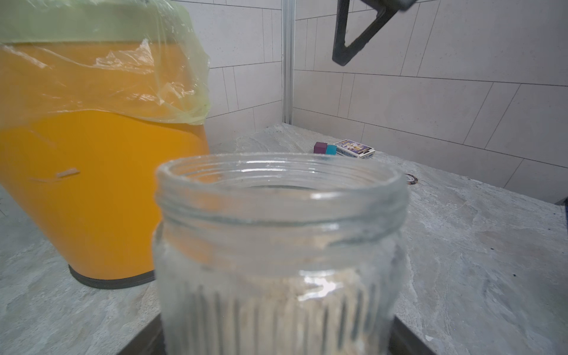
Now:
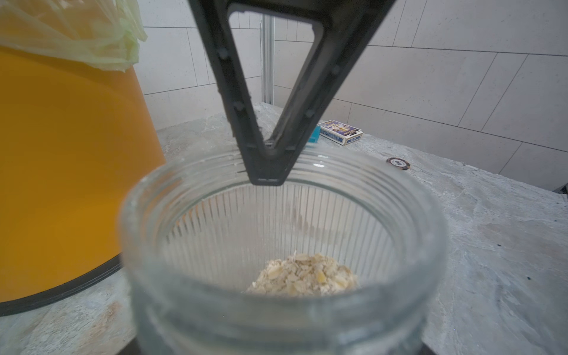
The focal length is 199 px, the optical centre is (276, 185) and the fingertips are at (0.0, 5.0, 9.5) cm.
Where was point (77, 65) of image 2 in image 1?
[181, 124]
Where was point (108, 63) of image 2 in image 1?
[197, 121]
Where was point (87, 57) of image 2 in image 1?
[188, 119]
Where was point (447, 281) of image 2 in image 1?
[443, 275]
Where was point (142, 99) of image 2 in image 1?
[206, 137]
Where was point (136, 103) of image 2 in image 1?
[204, 140]
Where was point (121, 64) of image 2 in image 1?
[202, 119]
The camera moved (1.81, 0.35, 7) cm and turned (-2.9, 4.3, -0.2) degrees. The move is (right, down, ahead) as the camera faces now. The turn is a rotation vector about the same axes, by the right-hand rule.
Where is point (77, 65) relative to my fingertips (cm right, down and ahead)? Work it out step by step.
In image 1: (181, 124)
Lens distortion: small
Corrected for the turn = (181, 124) rotated by (2.9, -4.3, 0.2) degrees = (160, 110)
Disparity in x = 160 - 77 = 83 px
Pixels from centre = 160 - 276 = -116 px
Depth = (focal length * move right - pixels from centre * move ahead) / disparity = (199 * 1.81 - (-116) * 7) / 83 = (360.19 - (-812)) / 83 = 1172.19 / 83 = 14.1 cm
Right of the camera ~ -14.1 cm
Down from the camera ~ -8.1 cm
Offset = (right, down, depth) - fingertips = (-14.1, -8.1, 14.1) - (0.0, 5.0, 9.5) = (-14.1, -13.1, 4.6) cm
Would closing now pinch that exact spot? no
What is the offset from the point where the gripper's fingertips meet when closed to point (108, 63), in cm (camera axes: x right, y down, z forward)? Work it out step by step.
In image 1: (197, 121)
Lens distortion: small
Corrected for the turn = (197, 121) rotated by (2.9, -4.3, 0.2) degrees = (178, 107)
Disparity in x = 178 - 108 = 70 px
Pixels from centre = 178 - 276 = -98 px
Depth = (focal length * move right - pixels from centre * move ahead) / disparity = (199 * 1.81 - (-98) * 7) / 70 = (360.19 - (-686)) / 70 = 1046.19 / 70 = 14.9 cm
Right of the camera ~ -12.5 cm
Down from the camera ~ -8.6 cm
Offset = (right, down, depth) - fingertips = (-12.5, -8.6, 14.9) - (0.0, 5.0, 9.5) = (-12.5, -13.6, 5.4) cm
Would closing now pinch that exact spot? no
